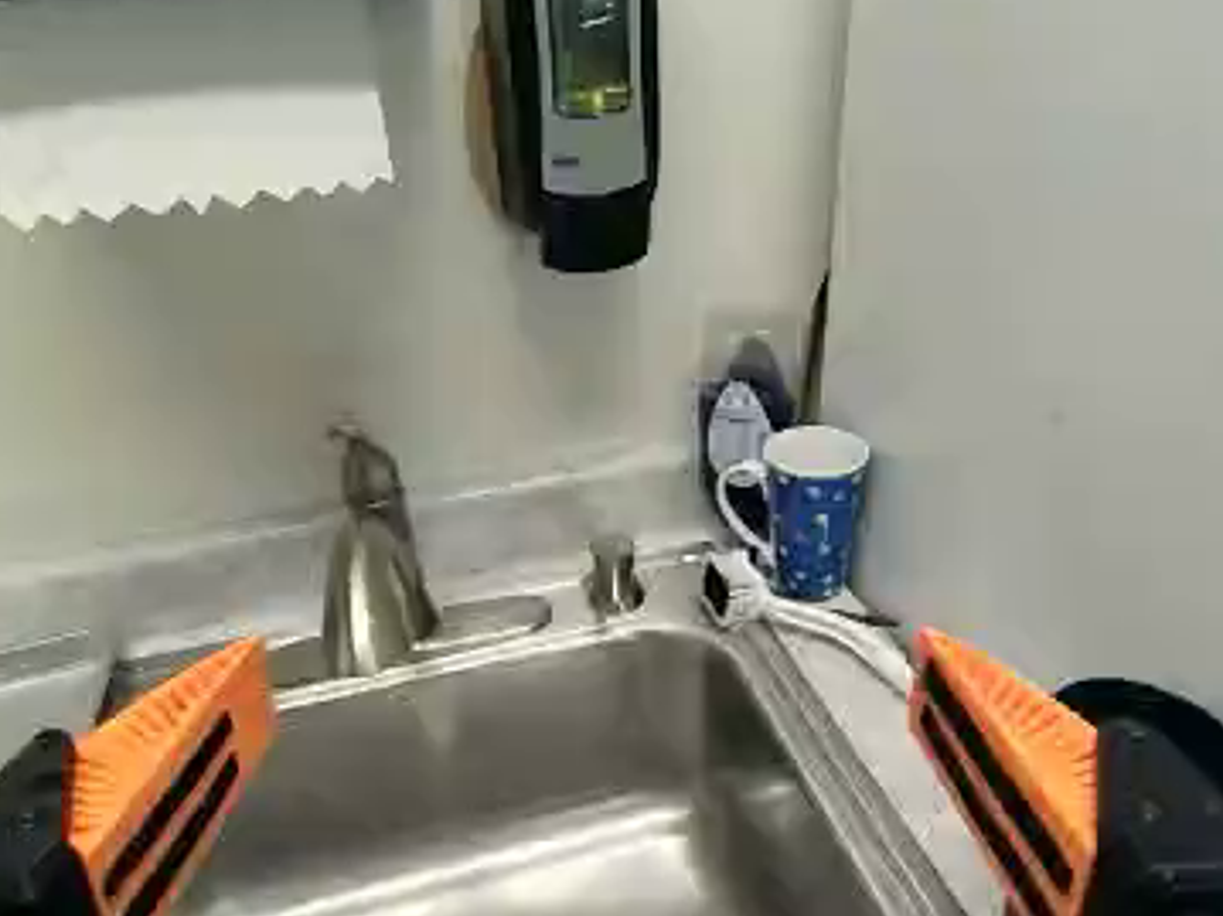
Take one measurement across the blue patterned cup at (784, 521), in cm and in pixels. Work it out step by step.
True size ≈ 14.0 cm
Opposite edges: (775, 578), (801, 427)
Apparent size = √((801 - 775)² + (578 - 427)²) = 153 px
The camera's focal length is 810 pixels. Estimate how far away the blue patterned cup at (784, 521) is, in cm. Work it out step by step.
Distance from the camera = focal length · true size / apparent size = 810 · 14.0 / 153 = 74.1 cm
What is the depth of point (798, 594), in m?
0.74
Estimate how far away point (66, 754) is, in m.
0.13
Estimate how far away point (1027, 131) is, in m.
0.46
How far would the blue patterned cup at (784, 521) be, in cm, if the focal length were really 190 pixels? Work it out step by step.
Distance from the camera = focal length · true size / apparent size = 190 · 14.0 / 153 = 17.4 cm
